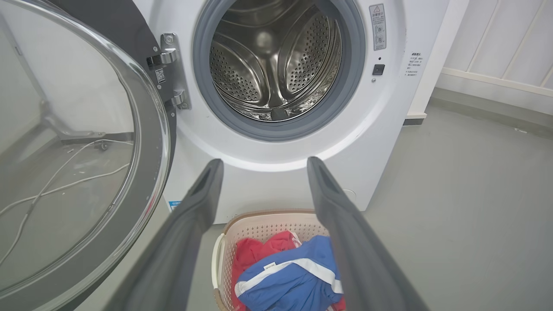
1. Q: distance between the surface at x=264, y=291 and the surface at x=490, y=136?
146.9 centimeters
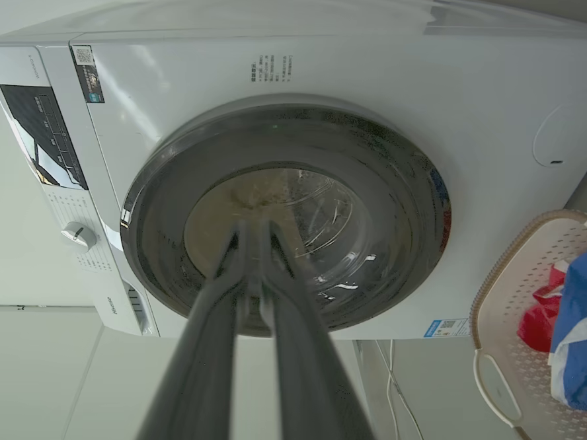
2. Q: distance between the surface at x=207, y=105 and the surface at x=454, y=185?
36.4 centimeters
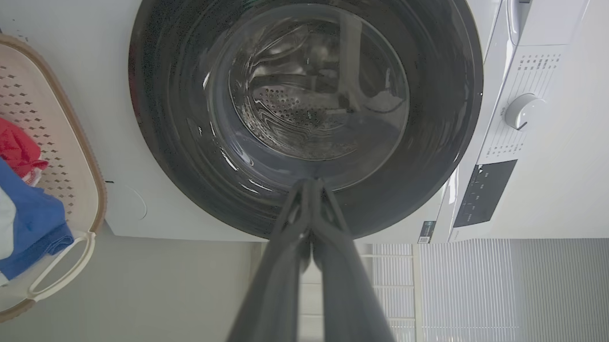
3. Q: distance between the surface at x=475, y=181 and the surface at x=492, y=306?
191.8 centimeters
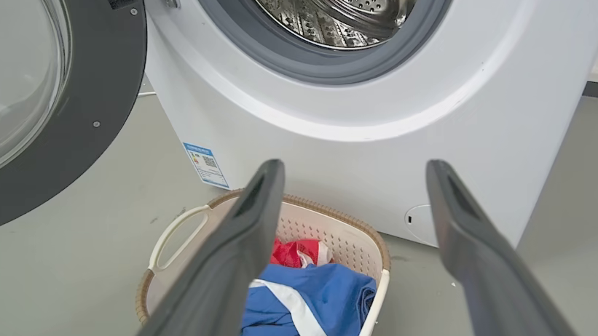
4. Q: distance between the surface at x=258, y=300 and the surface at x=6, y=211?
34.0 centimeters
